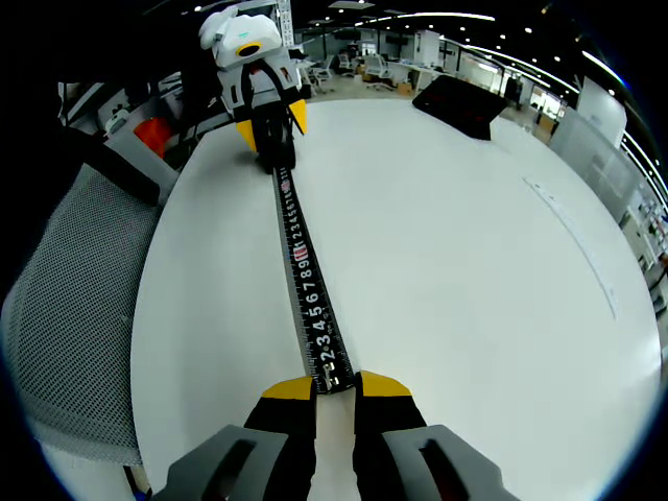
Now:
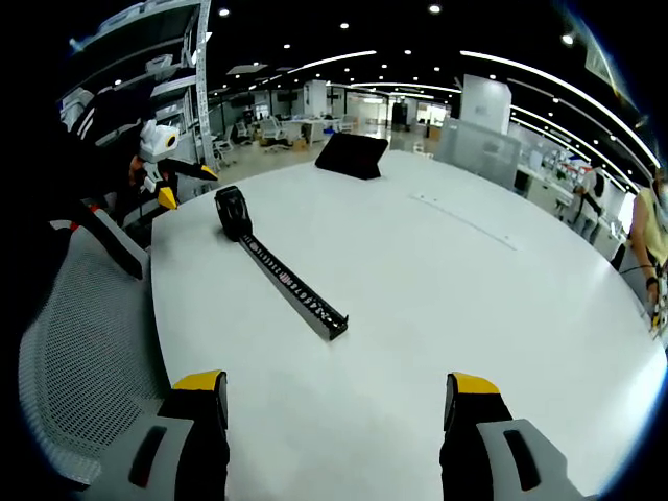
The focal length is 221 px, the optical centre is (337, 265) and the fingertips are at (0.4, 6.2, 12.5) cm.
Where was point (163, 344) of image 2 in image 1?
[139, 295]
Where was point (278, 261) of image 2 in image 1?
[303, 221]
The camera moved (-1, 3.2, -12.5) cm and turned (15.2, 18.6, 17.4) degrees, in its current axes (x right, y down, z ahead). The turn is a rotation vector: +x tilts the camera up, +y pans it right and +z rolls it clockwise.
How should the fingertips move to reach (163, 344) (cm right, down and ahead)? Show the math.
In image 1: (139, 295)
Lens distortion: too large to triangulate
Depth by eye ≈ 19.3 cm
Right of the camera ≈ -20.9 cm
Down from the camera ≈ 9.6 cm
From the fingertips = (right, down, depth) − fingertips = (-20.9, 9.6, 19.3) − (0.4, 6.2, 12.5) = (-21.3, 3.4, 6.8) cm
Is that point where the fingertips would close? no
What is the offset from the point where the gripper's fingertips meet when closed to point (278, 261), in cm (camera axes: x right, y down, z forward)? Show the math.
In image 1: (303, 221)
Lens distortion: small
With the camera's turn undone = (303, 221) rotated by (-15.2, -18.6, -17.4) degrees = (220, 303)
Disparity in x = 220 − 278 = -58 px
Pixels from centre = 220 − 337 = -117 px
Depth = (focal length × move right − pixels from centre × move ahead) ÷ disparity = (221 × (-1) − (-117) × (-12.5)) ÷ (-58) = (-221 − 1462.5) ÷ (-58) = -1683.5 ÷ (-58) = 29.0 cm
Right of the camera ≈ -7.9 cm
Down from the camera ≈ -0.5 cm
From the fingertips = (right, down, depth) − fingertips = (-7.9, -0.5, 29.0) − (0.4, 6.2, 12.5) = (-8.3, -6.7, 16.5) cm
Is that point where the fingertips would close? no
